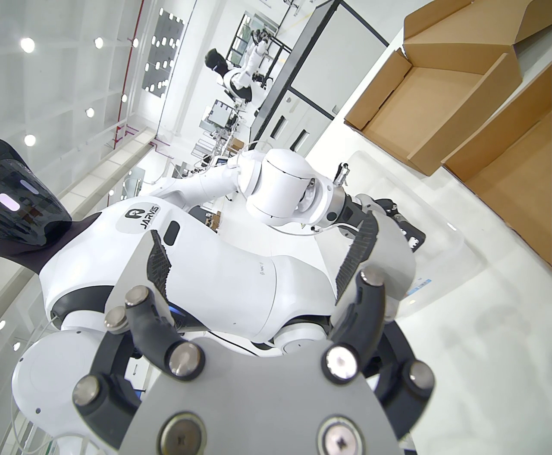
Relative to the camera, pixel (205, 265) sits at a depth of 42.8 centimetres.
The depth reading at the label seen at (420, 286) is 32.3 centimetres.
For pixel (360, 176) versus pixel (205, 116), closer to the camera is pixel (360, 176).
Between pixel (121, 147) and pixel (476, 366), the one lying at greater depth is pixel (121, 147).
